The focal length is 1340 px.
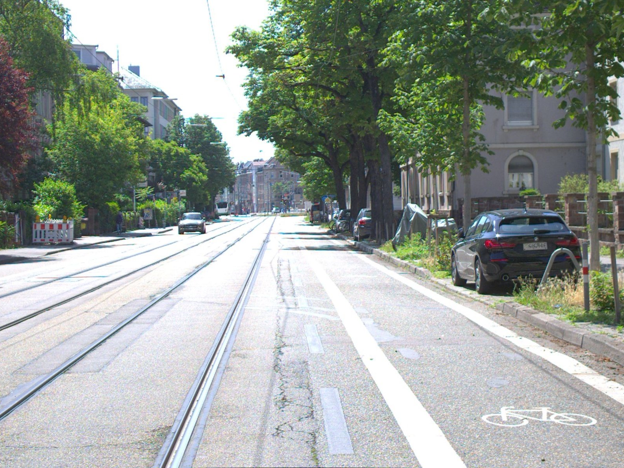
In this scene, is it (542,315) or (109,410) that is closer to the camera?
(109,410)

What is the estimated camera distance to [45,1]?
66024 millimetres

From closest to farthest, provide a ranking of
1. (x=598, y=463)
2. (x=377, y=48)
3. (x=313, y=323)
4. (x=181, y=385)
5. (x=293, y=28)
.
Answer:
(x=598, y=463) → (x=181, y=385) → (x=313, y=323) → (x=377, y=48) → (x=293, y=28)

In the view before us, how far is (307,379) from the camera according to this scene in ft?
37.0

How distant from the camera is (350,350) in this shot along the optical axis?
13189mm

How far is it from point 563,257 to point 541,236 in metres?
2.49

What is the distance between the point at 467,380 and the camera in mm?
11124

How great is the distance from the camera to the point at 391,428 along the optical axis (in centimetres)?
883

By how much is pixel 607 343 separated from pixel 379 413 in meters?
4.94

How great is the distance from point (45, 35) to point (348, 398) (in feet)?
187

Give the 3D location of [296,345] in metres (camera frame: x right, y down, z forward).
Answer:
(-0.15, 1.16, 13.94)

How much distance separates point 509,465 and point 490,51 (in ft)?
77.7

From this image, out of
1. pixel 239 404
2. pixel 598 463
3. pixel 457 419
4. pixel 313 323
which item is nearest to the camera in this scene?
pixel 598 463

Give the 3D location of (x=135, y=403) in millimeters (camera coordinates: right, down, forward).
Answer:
(-1305, 1241, 9835)

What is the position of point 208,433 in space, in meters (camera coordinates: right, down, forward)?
(-0.67, 1.29, 8.67)

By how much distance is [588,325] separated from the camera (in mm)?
15021

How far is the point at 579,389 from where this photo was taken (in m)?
10.6

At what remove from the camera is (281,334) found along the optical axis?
49.7ft

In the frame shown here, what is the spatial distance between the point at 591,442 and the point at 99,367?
5.33 metres

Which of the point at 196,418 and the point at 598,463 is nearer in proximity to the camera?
the point at 598,463

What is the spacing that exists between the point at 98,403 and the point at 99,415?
547mm

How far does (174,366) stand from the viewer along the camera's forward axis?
1219 centimetres

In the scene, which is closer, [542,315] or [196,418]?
[196,418]
